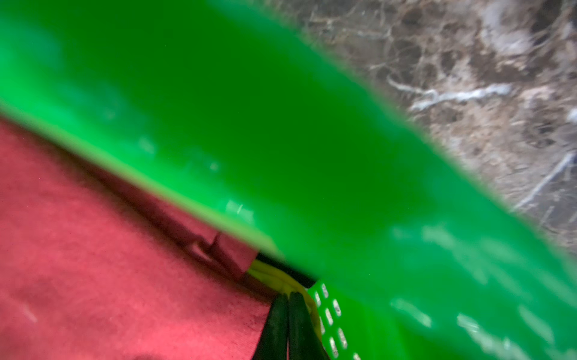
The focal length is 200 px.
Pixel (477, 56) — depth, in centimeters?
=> 9.5 centimeters
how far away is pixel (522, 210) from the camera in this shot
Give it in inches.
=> 4.8 inches
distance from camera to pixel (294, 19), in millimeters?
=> 92 millimeters
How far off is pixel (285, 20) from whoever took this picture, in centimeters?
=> 9.3 centimeters
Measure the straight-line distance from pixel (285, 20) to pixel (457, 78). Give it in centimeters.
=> 8.7 centimeters
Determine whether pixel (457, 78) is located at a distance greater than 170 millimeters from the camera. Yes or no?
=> No
